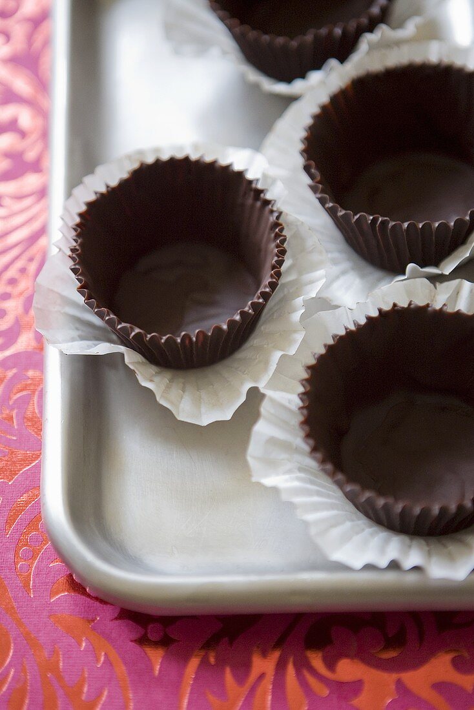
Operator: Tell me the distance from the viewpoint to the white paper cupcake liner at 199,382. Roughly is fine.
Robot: 41 centimeters.
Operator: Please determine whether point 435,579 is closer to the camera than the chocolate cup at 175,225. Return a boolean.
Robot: True
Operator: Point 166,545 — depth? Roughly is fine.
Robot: 39 centimeters.
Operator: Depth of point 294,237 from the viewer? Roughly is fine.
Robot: 41 centimeters.
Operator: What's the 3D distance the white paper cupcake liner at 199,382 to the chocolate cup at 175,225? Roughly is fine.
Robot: 6 centimeters.
